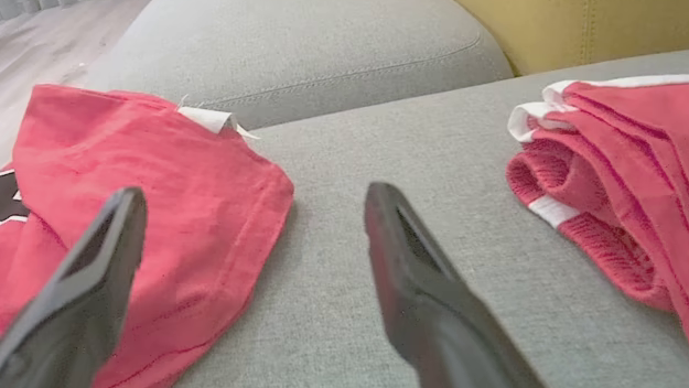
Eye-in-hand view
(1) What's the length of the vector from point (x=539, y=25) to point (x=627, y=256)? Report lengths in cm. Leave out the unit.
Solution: 42.3
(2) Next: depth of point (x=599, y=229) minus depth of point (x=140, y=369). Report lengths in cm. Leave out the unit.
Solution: 5.0
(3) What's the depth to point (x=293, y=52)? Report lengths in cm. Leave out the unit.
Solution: 63.6
